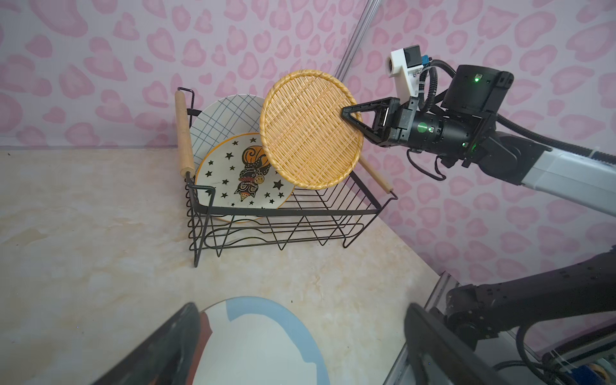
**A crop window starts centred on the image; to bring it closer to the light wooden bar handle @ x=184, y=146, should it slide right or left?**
left

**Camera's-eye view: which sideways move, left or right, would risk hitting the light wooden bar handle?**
left

